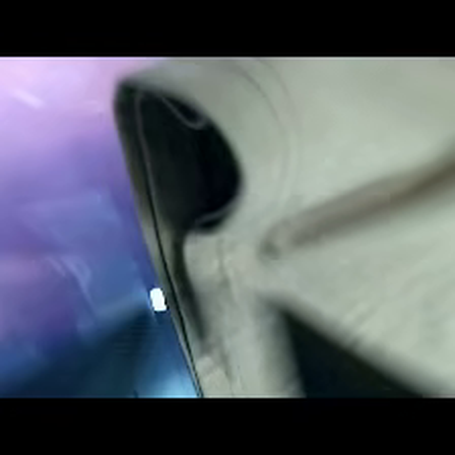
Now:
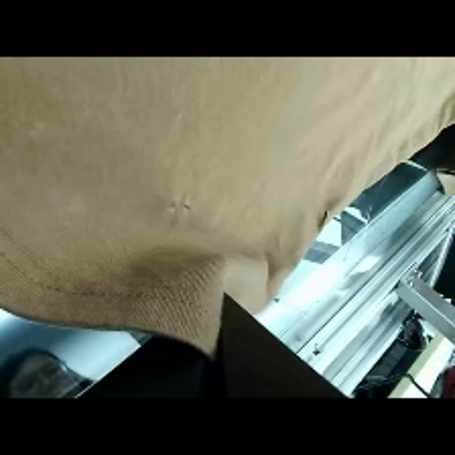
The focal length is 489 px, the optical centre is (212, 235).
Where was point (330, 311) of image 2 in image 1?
out of view
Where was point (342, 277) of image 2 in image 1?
out of view
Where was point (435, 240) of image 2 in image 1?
out of view
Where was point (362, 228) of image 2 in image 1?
out of view
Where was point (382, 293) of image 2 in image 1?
out of view
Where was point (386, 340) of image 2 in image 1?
out of view
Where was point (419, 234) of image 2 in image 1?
out of view
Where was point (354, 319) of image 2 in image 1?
out of view
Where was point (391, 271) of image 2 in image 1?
out of view
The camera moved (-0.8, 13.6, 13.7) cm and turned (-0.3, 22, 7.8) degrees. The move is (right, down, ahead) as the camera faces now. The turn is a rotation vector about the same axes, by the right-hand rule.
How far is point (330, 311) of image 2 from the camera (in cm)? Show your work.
Match in image 1: out of view, so can't triangulate
Depth by eye ≈ 41.6 cm
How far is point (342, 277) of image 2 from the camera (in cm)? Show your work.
Match in image 1: out of view, so can't triangulate
Depth by eye ≈ 39.6 cm
